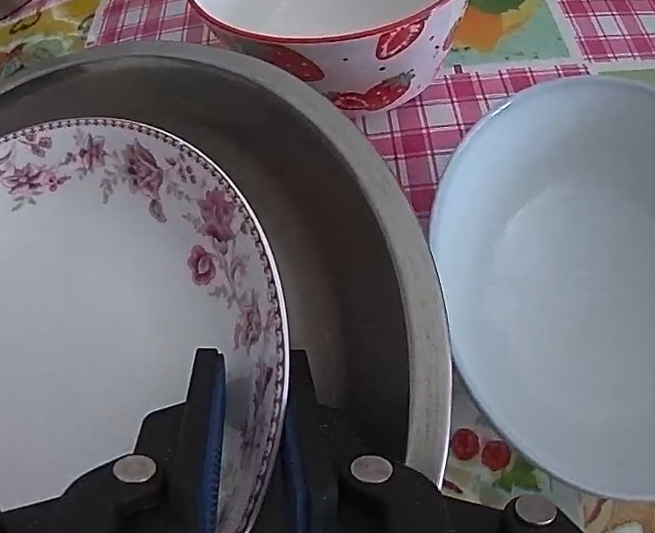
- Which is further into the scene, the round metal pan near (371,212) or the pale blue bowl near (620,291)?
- The pale blue bowl.
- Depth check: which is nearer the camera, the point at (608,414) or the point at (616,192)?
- The point at (608,414).
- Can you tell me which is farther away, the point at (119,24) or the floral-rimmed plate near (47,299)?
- The point at (119,24).
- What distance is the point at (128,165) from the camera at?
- 6.2 inches.
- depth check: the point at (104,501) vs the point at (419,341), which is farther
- The point at (419,341).
